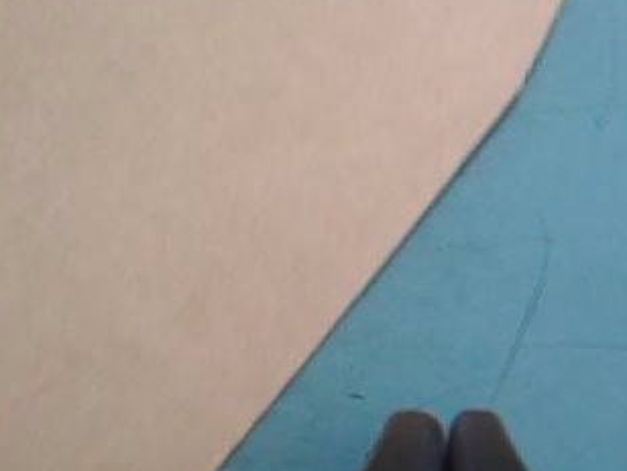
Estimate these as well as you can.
Q: Camera-to-pixel 112,357 range? [mm]
A: 248mm
Q: How far does pixel 112,357 sit from pixel 157,290? [mm]
A: 19mm
Q: depth of pixel 151,133
[mm]
A: 262mm
Q: what depth is pixel 157,290 at
[mm]
A: 252mm
